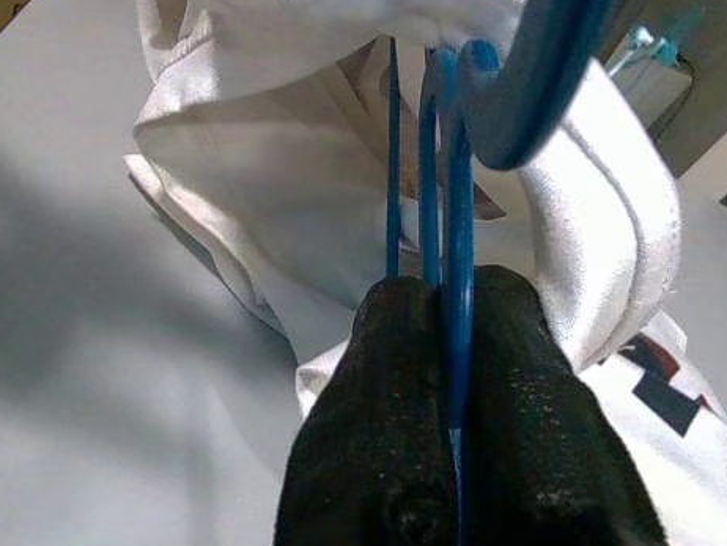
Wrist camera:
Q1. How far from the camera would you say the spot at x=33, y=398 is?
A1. Roughly 0.176m from the viewpoint.

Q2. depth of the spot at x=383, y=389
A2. Somewhere near 0.065m.

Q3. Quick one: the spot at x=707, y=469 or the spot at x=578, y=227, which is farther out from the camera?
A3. The spot at x=707, y=469, it's more distant.

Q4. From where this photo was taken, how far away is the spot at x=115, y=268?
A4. It's roughly 0.218m from the lens.

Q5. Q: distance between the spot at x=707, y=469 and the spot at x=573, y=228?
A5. About 0.160m apart.

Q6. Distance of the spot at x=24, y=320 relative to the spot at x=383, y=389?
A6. My estimate is 0.160m.

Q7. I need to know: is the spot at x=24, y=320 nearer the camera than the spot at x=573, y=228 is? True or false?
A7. False

